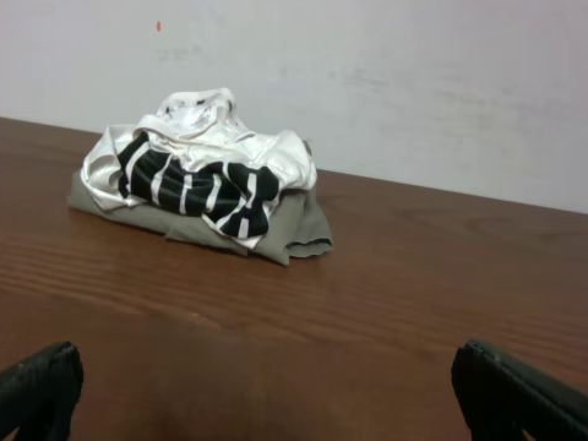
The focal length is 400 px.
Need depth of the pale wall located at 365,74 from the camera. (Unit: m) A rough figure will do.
About 0.55 metres from the camera.
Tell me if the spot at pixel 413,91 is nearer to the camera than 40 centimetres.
nope
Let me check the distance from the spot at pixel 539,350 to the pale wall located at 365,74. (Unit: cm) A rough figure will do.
Roughly 39 centimetres.
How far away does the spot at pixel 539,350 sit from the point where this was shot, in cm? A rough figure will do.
It's 36 centimetres away.
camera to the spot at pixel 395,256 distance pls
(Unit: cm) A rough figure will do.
It's about 45 centimetres away.
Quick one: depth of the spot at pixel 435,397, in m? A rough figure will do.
Depth: 0.30 metres.
